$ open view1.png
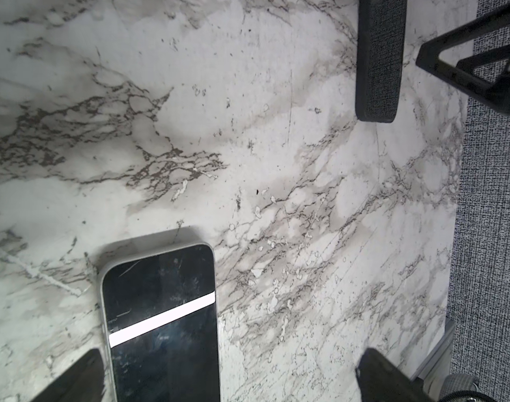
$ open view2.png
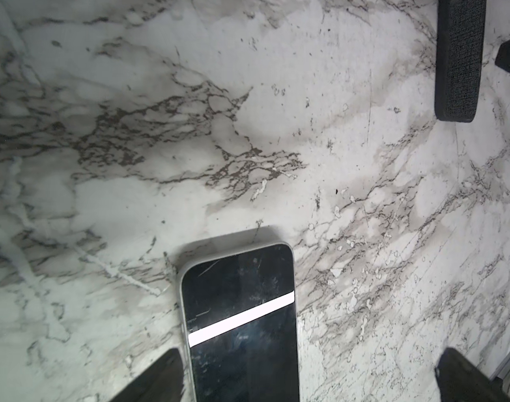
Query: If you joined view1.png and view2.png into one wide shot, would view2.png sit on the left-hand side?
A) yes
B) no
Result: A
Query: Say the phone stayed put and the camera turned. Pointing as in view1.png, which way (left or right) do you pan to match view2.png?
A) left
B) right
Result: A
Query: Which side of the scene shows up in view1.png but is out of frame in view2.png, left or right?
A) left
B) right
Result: B
